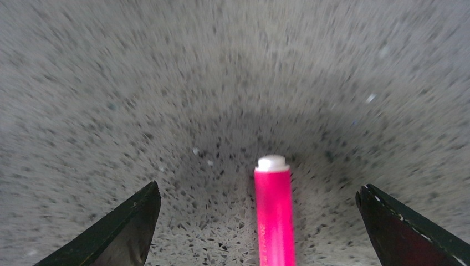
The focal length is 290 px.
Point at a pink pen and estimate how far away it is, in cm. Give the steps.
Position in the image: (274, 216)
Opposite edges: (256, 211), (292, 209)
Span in the image = sqrt((292 - 256)**2 + (211 - 209)**2) = 36 px
Actual span ~ 1.4 cm
Distance from the camera = focal length * actual span / span in the image = 290 * 1.4 / 36 = 11.3 cm
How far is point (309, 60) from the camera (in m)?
0.118
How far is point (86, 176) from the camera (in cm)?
12.3
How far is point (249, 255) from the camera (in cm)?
12.1
